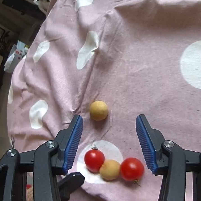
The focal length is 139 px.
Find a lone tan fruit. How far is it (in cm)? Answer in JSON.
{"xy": [98, 110], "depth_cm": 18.1}
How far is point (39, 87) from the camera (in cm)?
28.9
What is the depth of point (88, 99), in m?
0.199
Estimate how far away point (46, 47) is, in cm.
34.2
